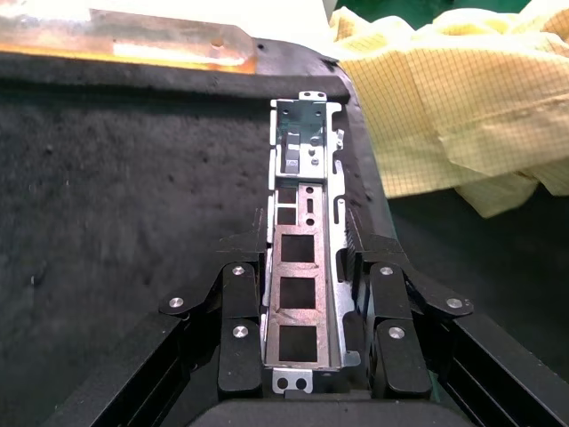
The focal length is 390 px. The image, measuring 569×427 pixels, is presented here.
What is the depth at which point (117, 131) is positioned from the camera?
21.5 cm

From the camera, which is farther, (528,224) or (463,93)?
(528,224)

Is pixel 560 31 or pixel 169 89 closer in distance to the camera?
pixel 169 89

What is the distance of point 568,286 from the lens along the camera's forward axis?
1.151ft

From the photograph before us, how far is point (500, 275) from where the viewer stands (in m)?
0.340

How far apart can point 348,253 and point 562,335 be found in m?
0.301

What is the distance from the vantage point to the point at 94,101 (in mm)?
221

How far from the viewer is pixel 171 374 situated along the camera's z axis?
0.311ft

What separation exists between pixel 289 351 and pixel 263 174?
0.384 ft

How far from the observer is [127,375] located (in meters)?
0.081

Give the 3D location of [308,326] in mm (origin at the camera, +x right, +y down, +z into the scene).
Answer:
(8, 40, 136)

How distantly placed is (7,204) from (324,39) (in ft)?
0.851

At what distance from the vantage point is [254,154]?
0.231 meters

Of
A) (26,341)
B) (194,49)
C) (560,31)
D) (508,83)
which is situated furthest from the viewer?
(560,31)

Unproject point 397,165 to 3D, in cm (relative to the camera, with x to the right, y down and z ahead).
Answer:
(10.3, -4.4, 35.1)

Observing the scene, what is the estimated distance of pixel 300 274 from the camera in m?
0.146

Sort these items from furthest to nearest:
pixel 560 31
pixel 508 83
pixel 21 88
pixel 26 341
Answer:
pixel 560 31, pixel 508 83, pixel 21 88, pixel 26 341

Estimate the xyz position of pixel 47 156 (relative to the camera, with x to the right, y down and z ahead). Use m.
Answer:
(-0.122, -0.029, 0.198)

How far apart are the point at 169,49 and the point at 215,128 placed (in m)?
0.062

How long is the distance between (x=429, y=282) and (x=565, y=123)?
271 mm

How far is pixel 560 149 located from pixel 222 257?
0.298 meters

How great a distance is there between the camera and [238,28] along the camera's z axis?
10.61 inches

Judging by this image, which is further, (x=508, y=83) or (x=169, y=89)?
(x=508, y=83)
